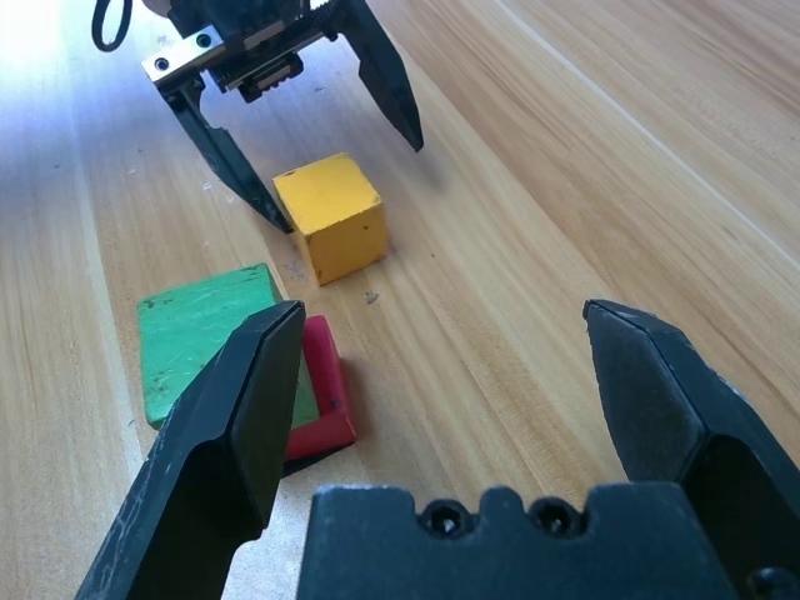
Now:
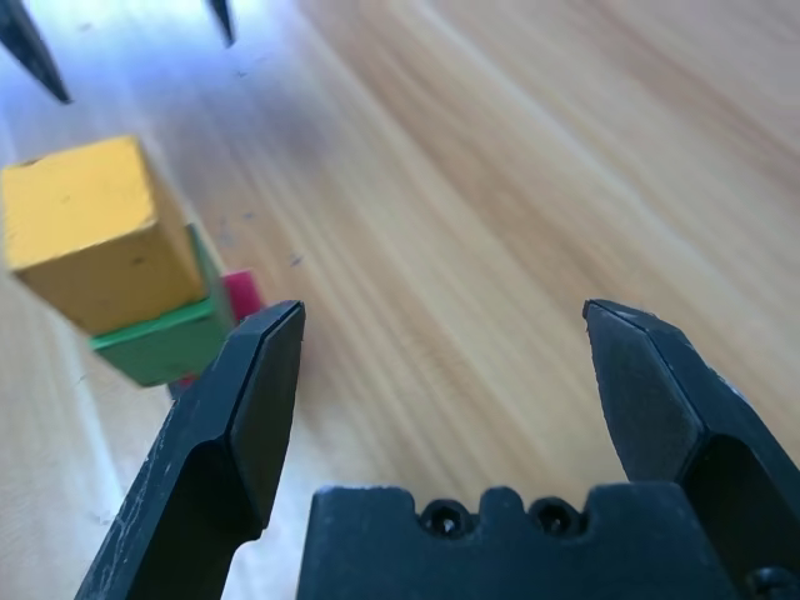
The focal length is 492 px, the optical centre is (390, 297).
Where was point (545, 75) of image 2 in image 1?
[655, 95]
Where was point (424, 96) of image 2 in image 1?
[516, 116]
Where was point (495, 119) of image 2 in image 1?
[598, 143]
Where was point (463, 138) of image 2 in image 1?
[561, 164]
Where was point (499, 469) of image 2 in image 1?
hidden
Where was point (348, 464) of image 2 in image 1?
hidden
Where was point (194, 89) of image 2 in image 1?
[267, 104]
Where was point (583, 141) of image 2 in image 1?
[704, 171]
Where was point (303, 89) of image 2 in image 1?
hidden
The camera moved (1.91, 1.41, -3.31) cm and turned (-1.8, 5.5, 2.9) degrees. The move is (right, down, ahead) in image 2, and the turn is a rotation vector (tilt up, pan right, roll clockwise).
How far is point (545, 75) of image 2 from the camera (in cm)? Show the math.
Same point in image 1: (655, 95)
Lens distortion: small
With the camera's turn undone = (655, 95) rotated by (1.8, -5.5, -2.9) degrees = (590, 75)
Shift in x = 590 − 545 = 45 px
Pixels from centre = 590 − 390 = 200 px
Depth = (focal length × move right − pixels from centre × move ahead) / shift = (492 × 1.91 − 200 × (-3.31)) / 45 = (939.72 − (-662)) / 45 = 1601.72 / 45 = 35.6 cm
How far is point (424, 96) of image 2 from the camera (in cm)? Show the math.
Same point in image 1: (516, 116)
Lens distortion: small
With the camera's turn undone = (516, 116) rotated by (1.8, -5.5, -2.9) degrees = (458, 97)
Shift in x = 458 − 424 = 34 px
Pixels from centre = 458 − 390 = 68 px
Depth = (focal length × move right − pixels from centre × move ahead) / shift = (492 × 1.91 − 68 × (-3.31)) / 34 = (939.72 − (-225.08)) / 34 = 1164.8 / 34 = 34.3 cm
